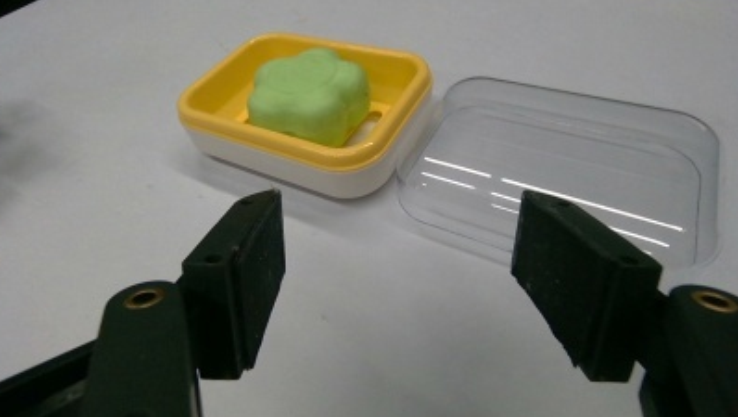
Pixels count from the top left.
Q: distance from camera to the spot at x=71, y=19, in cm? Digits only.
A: 42.2
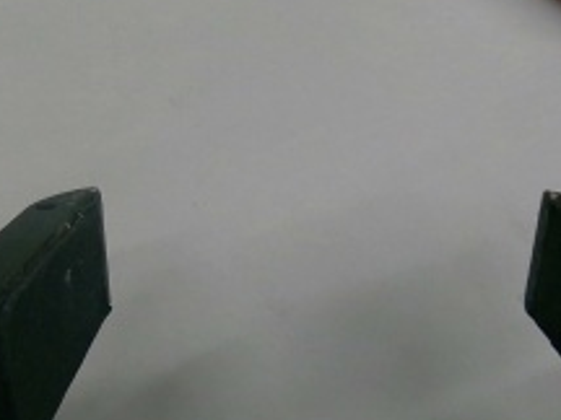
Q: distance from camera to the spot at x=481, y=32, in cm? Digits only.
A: 23.7
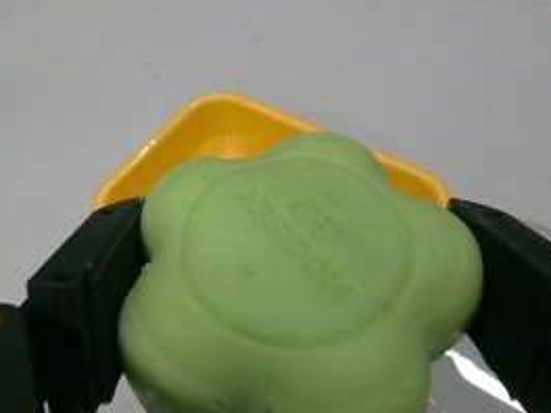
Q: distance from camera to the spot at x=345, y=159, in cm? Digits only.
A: 8.4
